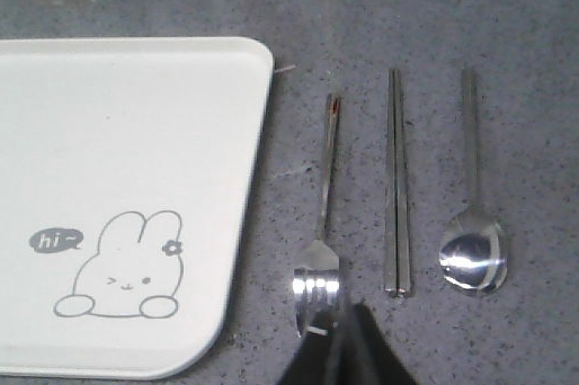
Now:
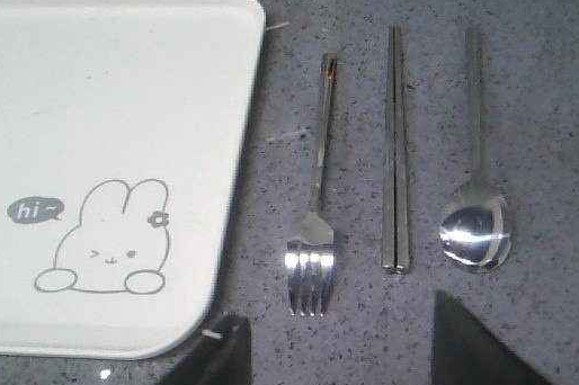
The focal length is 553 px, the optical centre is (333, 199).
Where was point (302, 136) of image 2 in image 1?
[308, 170]
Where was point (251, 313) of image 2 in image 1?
[260, 336]
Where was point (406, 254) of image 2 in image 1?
[407, 279]
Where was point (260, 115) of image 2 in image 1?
[269, 150]
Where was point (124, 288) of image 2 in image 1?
[139, 313]
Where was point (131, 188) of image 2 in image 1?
[147, 219]
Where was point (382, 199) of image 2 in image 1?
[384, 227]
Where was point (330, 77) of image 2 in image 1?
[334, 114]
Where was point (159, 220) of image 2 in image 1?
[173, 248]
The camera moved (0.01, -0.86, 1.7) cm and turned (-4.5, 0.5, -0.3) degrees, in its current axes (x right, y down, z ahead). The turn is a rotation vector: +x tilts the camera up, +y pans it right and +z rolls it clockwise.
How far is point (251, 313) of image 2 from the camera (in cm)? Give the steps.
Same point in image 1: (260, 336)
Lens distortion: small
With the camera's turn undone = (260, 336) rotated by (4.5, -0.5, 0.3) degrees = (256, 290)
Disparity in y = 290 − 313 = -23 px
Pixels from centre = 290 − 199 = 91 px
Depth = (focal length × move down − pixels from centre × move ahead) / disparity = (553 × (-0.86) − 91 × 1.7) / (-23) = (-475.58 − 154.7) / (-23) = -630.28 / (-23) = 27.4 cm
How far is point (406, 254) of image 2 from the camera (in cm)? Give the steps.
Same point in image 1: (407, 279)
Lens distortion: small
With the camera's turn undone = (407, 279) rotated by (4.5, -0.5, 0.3) degrees = (401, 235)
Disparity in y = 235 − 254 = -19 px
Pixels from centre = 235 − 199 = 36 px
Depth = (focal length × move down − pixels from centre × move ahead) / disparity = (553 × (-0.86) − 36 × 1.7) / (-19) = (-475.58 − 61.2) / (-19) = -536.78 / (-19) = 28.3 cm
